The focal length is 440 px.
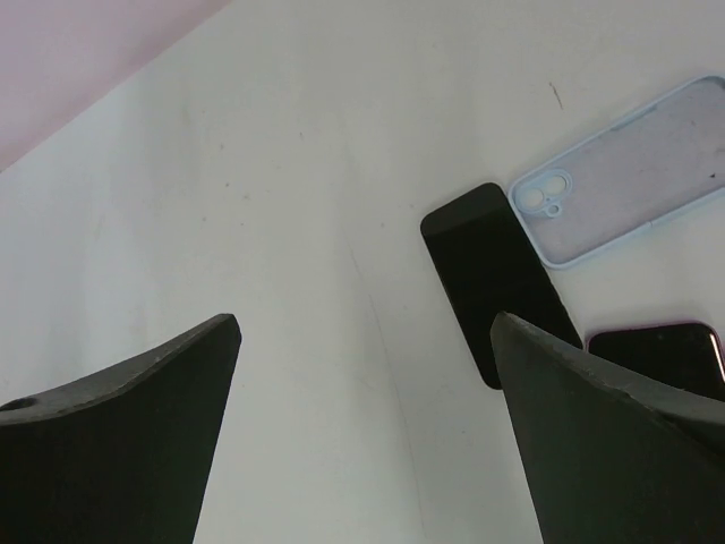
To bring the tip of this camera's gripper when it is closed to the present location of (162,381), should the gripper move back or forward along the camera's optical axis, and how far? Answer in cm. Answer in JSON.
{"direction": "back", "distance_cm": 5.3}

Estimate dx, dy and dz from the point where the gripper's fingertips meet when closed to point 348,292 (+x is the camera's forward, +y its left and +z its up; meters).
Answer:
(0.251, 0.013, -0.003)

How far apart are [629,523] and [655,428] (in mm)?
23

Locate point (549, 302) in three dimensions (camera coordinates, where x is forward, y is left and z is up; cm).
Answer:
(31.5, -13.4, -2.3)

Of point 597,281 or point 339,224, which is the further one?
point 339,224

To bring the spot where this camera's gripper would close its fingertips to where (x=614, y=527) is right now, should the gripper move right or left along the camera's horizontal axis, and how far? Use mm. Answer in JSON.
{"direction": "right", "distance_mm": 48}

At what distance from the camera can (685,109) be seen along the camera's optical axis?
11.86 inches

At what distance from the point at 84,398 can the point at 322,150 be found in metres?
0.40

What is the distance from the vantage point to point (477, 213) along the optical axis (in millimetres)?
354

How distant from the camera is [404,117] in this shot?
411mm

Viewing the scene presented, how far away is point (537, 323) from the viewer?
31.5 centimetres

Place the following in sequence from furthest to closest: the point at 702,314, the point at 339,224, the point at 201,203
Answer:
the point at 201,203, the point at 339,224, the point at 702,314

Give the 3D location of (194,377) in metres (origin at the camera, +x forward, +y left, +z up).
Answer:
(0.113, 0.044, -0.028)

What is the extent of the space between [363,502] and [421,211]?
247 mm

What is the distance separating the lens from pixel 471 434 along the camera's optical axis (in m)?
0.33

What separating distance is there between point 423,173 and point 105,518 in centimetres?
35.2

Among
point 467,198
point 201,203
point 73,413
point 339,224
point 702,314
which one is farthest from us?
point 201,203

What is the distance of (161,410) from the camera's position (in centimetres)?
9.6

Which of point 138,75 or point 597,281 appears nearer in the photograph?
point 597,281

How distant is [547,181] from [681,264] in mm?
107

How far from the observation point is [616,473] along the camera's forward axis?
7.5 centimetres

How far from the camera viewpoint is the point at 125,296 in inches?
21.70

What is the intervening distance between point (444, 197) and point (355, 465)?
0.24 metres

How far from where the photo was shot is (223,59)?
55.4cm

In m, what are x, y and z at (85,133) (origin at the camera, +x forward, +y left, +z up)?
(0.671, 0.424, 0.209)

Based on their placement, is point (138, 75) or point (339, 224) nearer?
point (339, 224)

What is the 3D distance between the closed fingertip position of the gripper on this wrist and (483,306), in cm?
20.9
